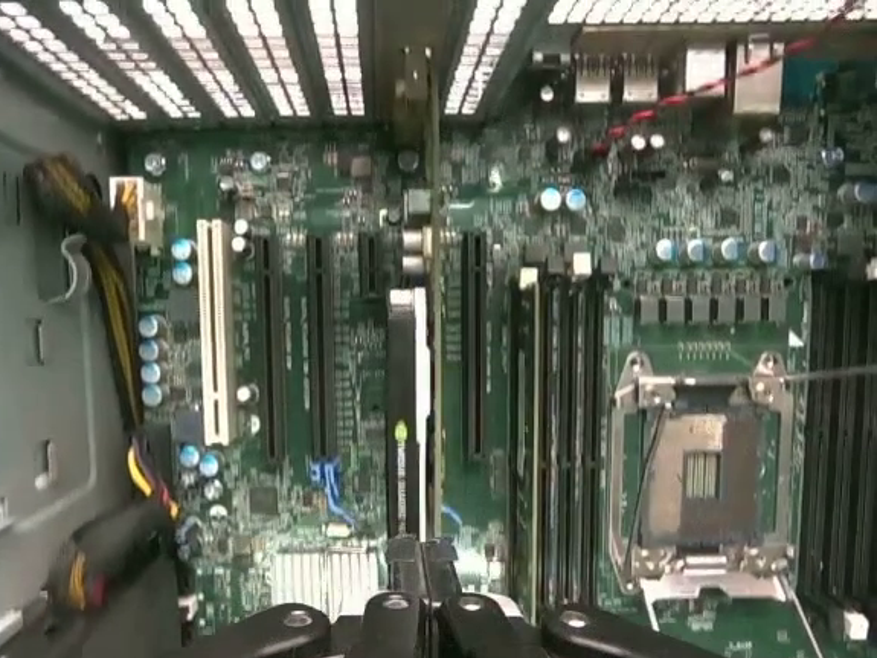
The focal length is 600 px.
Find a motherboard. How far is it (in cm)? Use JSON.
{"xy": [621, 316], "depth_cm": 24.4}
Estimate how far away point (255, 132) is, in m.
0.237
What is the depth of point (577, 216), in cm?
24.1
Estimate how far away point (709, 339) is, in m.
0.245
